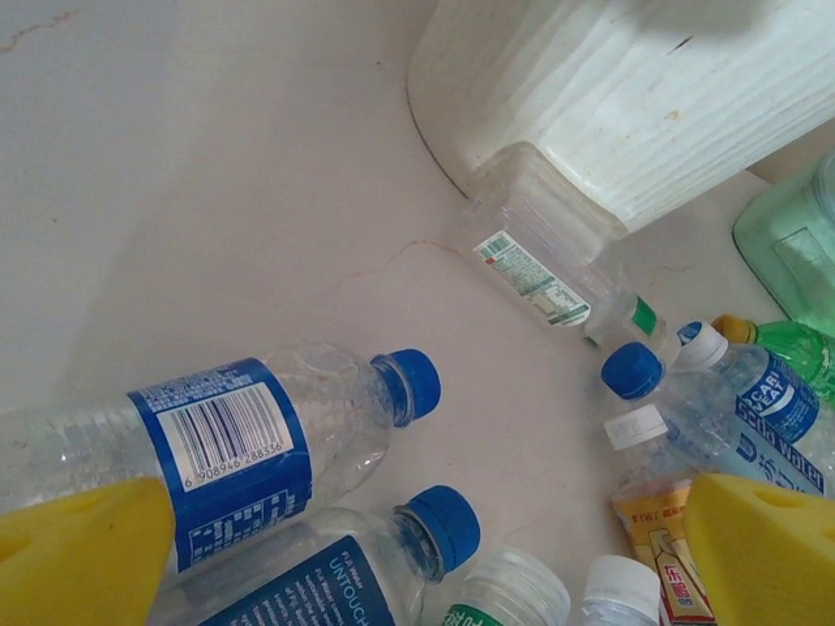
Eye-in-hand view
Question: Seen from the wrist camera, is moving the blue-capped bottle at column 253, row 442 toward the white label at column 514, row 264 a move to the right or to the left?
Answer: right

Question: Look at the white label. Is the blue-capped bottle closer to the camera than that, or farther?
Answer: closer

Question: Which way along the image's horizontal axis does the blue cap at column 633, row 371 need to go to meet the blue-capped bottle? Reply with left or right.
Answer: left

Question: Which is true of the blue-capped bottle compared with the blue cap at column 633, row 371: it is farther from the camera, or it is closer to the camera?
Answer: closer

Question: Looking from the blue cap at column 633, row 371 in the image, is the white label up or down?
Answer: up

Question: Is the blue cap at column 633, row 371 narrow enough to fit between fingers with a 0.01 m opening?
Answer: nope

